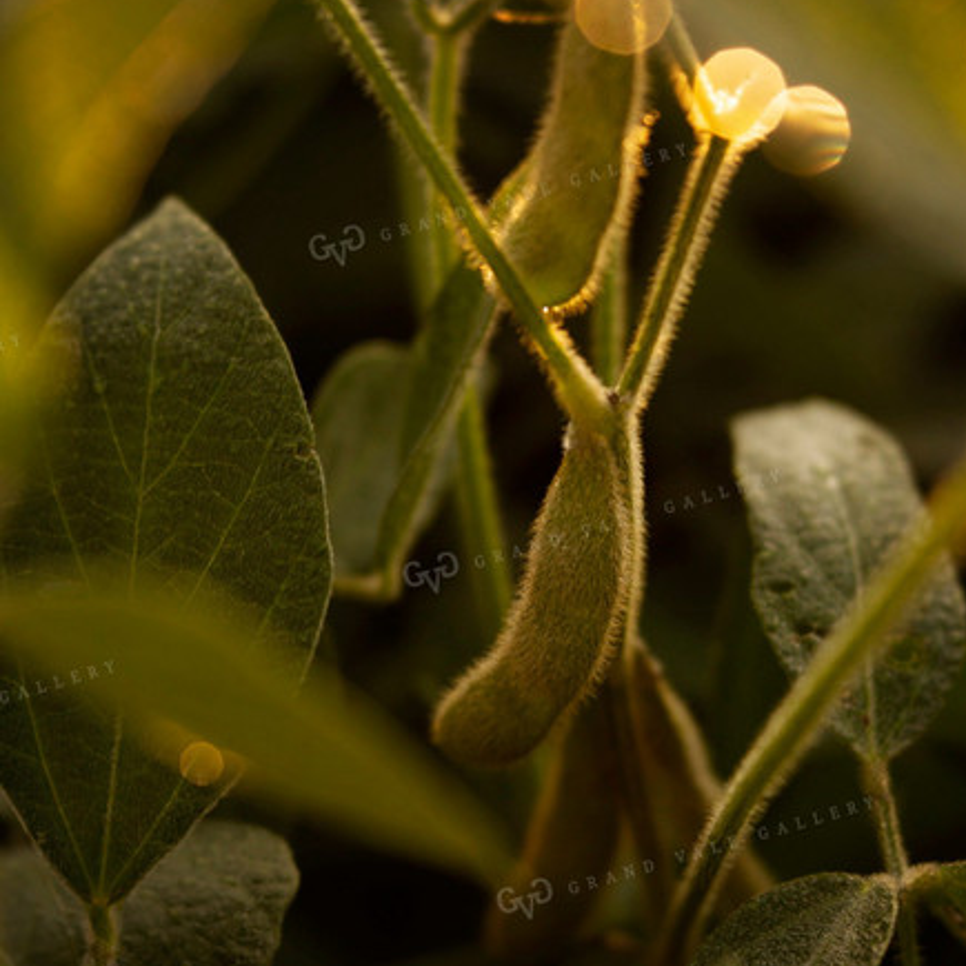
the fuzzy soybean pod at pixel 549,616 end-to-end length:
4.6 cm
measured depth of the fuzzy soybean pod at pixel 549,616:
31.8 cm
